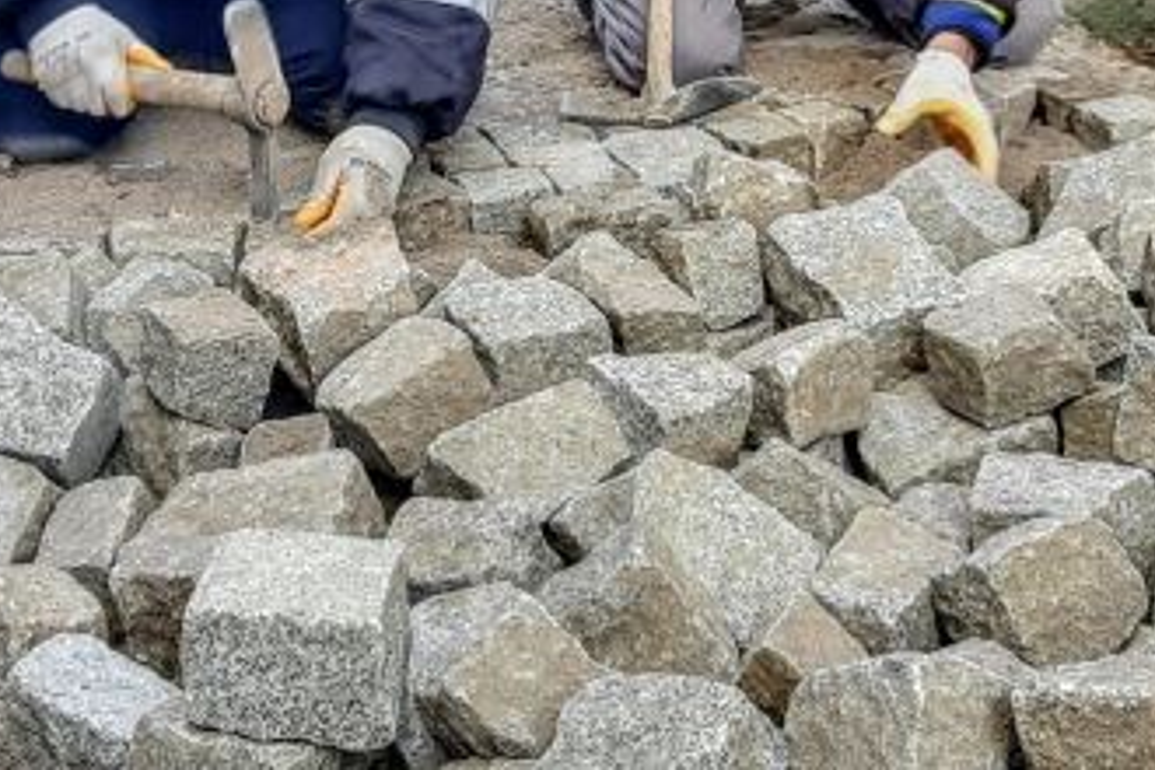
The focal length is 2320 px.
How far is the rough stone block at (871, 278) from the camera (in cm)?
303.9
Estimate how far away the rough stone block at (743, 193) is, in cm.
342.2
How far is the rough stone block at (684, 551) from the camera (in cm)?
235.0
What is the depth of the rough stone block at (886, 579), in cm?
234.0
